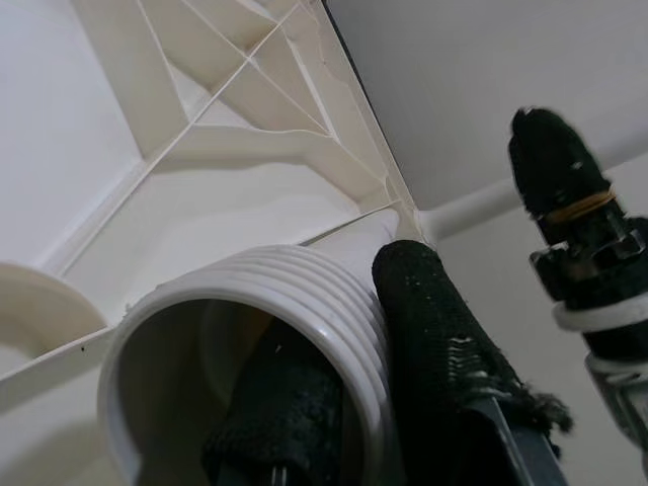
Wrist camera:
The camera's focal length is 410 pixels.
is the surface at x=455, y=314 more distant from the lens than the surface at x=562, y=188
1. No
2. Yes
1. No
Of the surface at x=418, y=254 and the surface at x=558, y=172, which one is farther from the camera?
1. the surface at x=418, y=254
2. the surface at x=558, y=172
2. the surface at x=558, y=172
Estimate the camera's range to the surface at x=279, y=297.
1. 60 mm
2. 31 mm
1. 60 mm
